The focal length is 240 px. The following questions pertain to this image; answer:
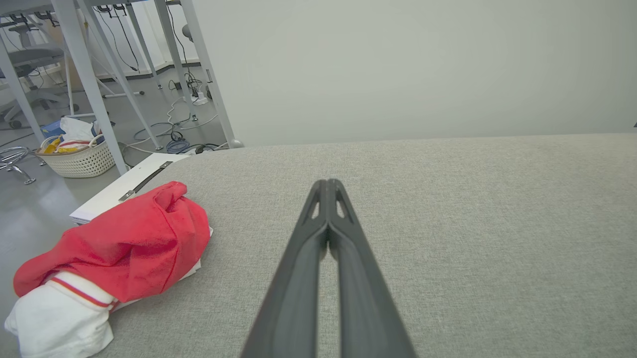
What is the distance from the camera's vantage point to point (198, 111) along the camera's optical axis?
5.607 ft

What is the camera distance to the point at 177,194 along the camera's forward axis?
290mm

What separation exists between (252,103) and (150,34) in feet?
8.556

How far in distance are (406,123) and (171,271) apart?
624mm

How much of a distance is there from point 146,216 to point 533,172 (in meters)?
0.472

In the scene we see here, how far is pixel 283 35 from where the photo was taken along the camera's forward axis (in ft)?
1.835

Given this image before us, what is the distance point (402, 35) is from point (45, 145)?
1.577 metres

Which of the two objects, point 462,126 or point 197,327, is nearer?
point 197,327

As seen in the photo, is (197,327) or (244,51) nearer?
(197,327)

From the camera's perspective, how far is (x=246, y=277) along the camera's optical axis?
9.68 inches

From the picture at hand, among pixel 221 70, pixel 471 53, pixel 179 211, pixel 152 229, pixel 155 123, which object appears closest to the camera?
pixel 152 229

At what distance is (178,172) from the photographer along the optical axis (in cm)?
43.8

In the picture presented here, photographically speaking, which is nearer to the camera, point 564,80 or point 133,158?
point 564,80

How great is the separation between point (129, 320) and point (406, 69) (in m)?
0.657

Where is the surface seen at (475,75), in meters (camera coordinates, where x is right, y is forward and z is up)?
(0.378, 0.572, 0.228)

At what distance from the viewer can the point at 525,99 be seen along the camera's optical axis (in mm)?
592

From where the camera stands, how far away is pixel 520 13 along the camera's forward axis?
48.7 cm

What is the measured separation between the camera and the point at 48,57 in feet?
5.594

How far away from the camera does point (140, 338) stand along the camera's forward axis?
0.210 meters

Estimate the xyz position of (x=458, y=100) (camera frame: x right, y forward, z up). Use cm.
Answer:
(35.7, 61.1, 17.9)

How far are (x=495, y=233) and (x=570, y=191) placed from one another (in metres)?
0.143

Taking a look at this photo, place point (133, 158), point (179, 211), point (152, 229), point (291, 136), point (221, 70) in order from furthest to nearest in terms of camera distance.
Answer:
1. point (133, 158)
2. point (291, 136)
3. point (221, 70)
4. point (179, 211)
5. point (152, 229)

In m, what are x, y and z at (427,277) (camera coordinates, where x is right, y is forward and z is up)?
(0.104, 0.228, -0.101)
